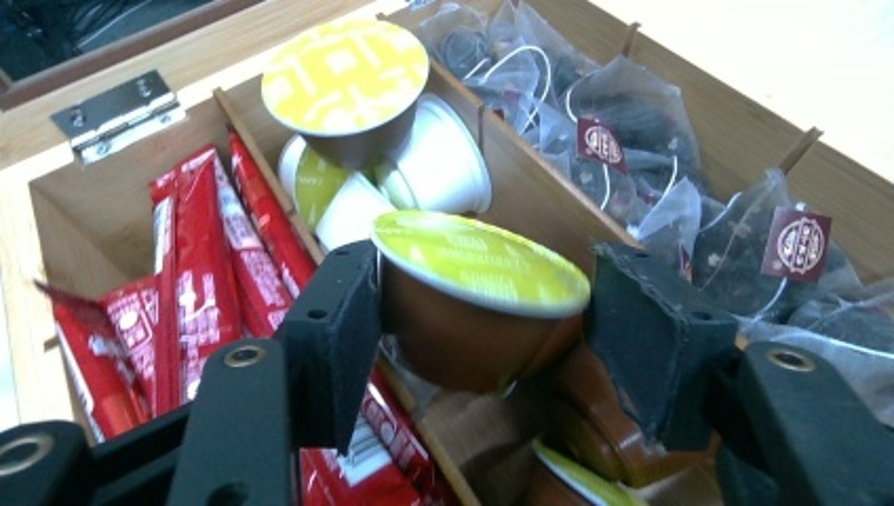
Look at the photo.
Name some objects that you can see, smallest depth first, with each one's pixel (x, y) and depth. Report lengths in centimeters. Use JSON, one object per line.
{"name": "red sachet", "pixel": [365, 475], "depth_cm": 10.2}
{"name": "red sachet", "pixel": [104, 382], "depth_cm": 10.7}
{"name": "red sachet", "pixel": [389, 420], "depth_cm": 10.7}
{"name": "red sachet", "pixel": [197, 285], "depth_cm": 12.1}
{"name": "red sachet", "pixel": [131, 308], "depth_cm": 12.5}
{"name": "tea bag", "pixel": [863, 317], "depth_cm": 12.7}
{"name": "red sachet", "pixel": [264, 298], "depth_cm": 12.9}
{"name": "tea bag", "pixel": [669, 230], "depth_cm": 13.4}
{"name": "tea bag", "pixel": [728, 251], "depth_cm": 14.3}
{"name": "red sachet", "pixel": [270, 222], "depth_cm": 14.8}
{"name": "tea bag", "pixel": [614, 192], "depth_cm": 14.9}
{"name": "tea bag", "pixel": [553, 135], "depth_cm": 15.5}
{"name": "tea bag", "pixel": [646, 112], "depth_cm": 15.9}
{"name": "wooden box", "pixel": [68, 224], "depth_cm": 16.0}
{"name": "tea bag", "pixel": [568, 64], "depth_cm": 18.4}
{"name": "tea bag", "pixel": [456, 34], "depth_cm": 19.3}

